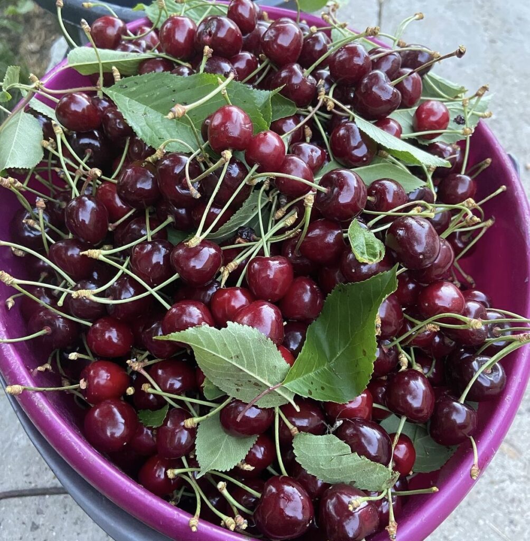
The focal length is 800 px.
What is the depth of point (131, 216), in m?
0.400
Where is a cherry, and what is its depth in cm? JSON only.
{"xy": [177, 179], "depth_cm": 35.9}
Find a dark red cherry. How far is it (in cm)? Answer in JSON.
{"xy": [246, 421], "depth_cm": 34.0}
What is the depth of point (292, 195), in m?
0.370
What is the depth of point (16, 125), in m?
0.408
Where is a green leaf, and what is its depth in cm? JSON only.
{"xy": [238, 362], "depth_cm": 33.8}
